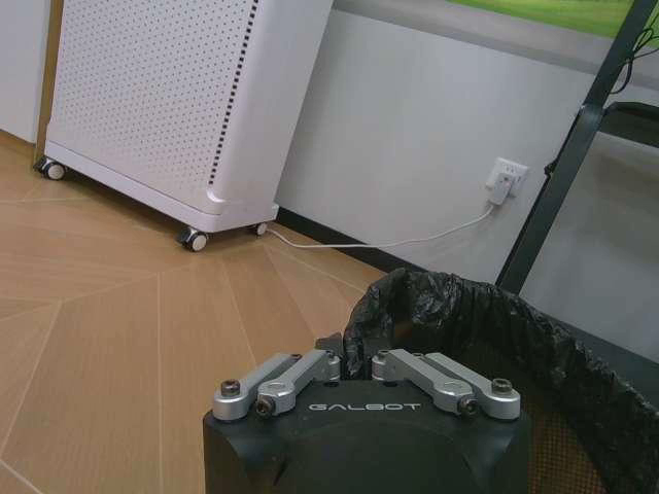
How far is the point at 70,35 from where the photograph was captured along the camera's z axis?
38.12 inches

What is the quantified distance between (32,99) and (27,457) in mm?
995

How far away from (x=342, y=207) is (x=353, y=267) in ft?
0.675

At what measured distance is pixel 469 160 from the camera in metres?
1.141

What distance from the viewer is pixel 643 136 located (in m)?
0.891

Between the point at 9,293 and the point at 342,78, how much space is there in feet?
3.309

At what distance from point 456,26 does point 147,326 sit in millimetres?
1071

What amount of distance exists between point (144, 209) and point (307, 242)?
482mm

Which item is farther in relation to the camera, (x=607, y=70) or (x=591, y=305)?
(x=591, y=305)

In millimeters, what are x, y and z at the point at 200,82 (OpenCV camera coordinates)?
(-279, -363, 859)

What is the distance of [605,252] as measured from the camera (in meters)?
1.058

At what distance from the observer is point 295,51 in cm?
94.1

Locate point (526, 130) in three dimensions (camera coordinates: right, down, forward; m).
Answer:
(0.521, -0.328, 1.076)

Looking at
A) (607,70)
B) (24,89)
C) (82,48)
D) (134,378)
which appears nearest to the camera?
(134,378)

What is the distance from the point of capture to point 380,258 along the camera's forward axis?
4.174 feet

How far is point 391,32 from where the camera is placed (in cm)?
115.8

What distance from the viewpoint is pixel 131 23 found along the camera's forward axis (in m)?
0.898

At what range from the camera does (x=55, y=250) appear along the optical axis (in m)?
0.753

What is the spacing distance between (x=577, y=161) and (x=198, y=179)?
805 millimetres

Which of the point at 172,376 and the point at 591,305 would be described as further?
the point at 591,305

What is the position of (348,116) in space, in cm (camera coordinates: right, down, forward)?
(5.3, -41.9, 124.7)

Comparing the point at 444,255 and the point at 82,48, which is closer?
the point at 82,48

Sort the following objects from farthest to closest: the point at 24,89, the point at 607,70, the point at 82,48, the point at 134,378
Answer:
the point at 24,89 → the point at 82,48 → the point at 607,70 → the point at 134,378
